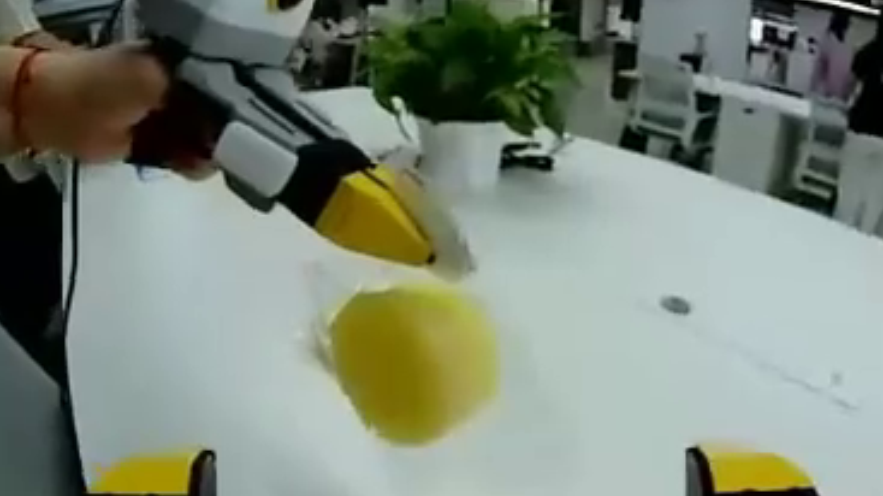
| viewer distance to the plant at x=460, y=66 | 74.1 cm |
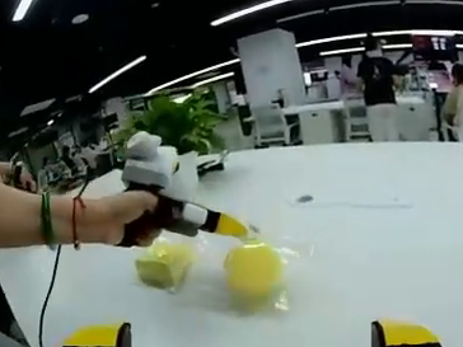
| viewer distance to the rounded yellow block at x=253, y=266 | 34.2 cm |
